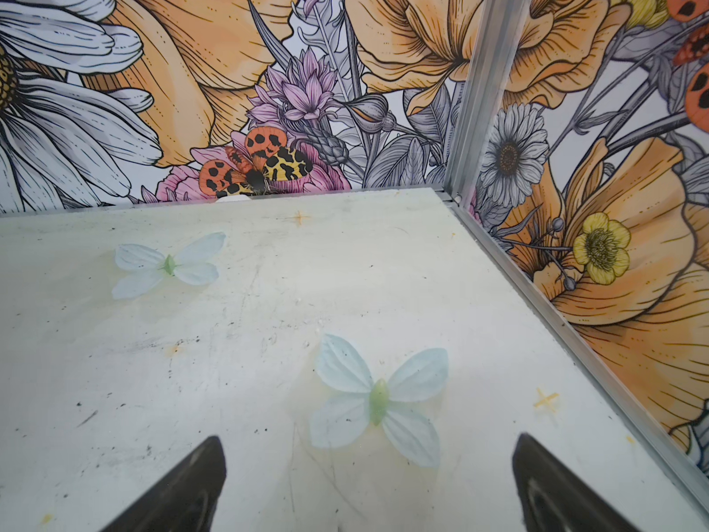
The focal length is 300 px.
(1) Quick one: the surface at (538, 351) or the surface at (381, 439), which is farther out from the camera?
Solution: surface at (538, 351)
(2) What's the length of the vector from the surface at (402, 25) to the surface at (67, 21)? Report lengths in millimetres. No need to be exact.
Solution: 338
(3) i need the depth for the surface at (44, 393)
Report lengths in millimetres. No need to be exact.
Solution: 208
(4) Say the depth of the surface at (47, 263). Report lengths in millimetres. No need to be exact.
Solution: 304
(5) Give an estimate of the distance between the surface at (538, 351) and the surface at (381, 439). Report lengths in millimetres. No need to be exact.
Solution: 152
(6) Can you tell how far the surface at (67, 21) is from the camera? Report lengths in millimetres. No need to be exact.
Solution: 309
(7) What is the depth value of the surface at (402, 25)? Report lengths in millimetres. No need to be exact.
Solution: 365
